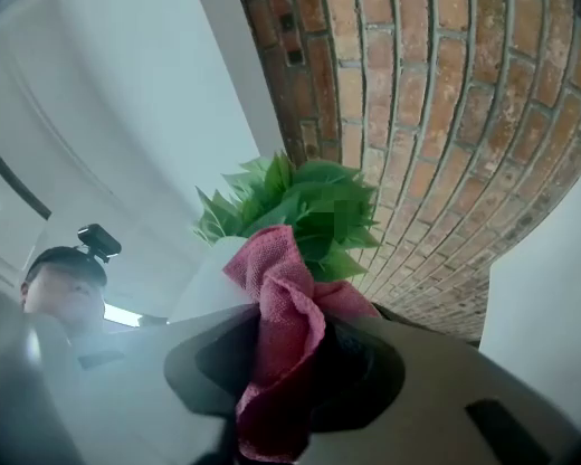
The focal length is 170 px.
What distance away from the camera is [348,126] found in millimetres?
346

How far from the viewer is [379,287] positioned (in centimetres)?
97.5

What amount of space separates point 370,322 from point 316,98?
434 millimetres

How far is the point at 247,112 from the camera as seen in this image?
29.9 cm

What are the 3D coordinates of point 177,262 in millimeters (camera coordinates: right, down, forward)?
(-1568, 424, 2072)

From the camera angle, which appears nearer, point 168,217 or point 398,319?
point 398,319

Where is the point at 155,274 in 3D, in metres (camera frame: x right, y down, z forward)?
(-1.767, 0.571, 1.851)

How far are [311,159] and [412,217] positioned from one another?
354mm

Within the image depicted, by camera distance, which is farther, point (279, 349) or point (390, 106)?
point (390, 106)

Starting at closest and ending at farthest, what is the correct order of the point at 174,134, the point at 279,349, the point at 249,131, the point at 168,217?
the point at 279,349 < the point at 249,131 < the point at 174,134 < the point at 168,217

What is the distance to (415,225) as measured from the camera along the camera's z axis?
45.7cm

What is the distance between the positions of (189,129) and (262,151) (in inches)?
12.30

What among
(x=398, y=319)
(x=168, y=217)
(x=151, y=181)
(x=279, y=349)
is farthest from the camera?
(x=168, y=217)

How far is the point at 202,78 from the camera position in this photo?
25.8cm

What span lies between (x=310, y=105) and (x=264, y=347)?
45.9cm

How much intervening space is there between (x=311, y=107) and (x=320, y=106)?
24 millimetres

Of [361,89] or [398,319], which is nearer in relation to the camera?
[361,89]

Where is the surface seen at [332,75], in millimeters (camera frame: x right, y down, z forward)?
(88, -320, 264)

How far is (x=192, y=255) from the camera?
225.1cm

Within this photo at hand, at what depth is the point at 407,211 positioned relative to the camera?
0.439m

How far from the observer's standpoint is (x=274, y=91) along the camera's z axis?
35.5 centimetres

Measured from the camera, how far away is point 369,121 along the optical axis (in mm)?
307

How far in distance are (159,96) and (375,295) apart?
5.188 feet
